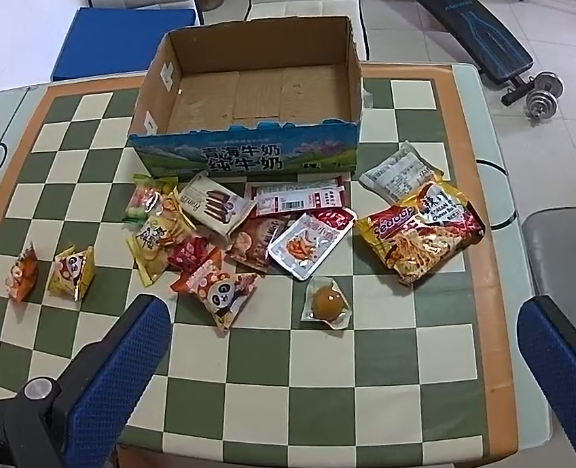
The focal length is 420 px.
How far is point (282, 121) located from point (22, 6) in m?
0.903

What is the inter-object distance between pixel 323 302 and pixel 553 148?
62.49 inches

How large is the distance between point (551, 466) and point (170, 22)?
1887mm

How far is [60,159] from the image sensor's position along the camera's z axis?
64.2 centimetres

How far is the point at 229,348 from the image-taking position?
477mm

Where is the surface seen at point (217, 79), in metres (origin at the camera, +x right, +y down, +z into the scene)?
(-0.126, -0.255, 0.663)

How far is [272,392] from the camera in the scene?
17.73 inches

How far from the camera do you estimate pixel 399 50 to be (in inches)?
76.52

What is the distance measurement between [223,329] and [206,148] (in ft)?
0.743

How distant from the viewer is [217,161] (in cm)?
54.6

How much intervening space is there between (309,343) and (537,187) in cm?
140.5

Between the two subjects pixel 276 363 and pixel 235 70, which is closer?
pixel 276 363

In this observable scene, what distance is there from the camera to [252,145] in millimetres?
513

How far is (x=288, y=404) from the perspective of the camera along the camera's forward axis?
0.442m

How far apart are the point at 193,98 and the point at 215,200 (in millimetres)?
213

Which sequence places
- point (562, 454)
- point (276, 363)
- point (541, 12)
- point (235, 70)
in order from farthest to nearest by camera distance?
point (541, 12) > point (562, 454) > point (235, 70) > point (276, 363)

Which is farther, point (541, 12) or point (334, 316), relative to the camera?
point (541, 12)

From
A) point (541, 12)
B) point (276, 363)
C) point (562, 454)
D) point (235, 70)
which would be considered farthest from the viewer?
point (541, 12)

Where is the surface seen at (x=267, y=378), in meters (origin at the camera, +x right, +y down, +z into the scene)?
(-0.028, 0.166, 0.458)

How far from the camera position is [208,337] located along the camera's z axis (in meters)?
0.485

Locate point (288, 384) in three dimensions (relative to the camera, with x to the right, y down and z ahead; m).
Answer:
(-0.004, 0.173, 0.454)

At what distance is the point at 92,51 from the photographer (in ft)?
3.657

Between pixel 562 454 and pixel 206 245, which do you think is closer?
pixel 206 245
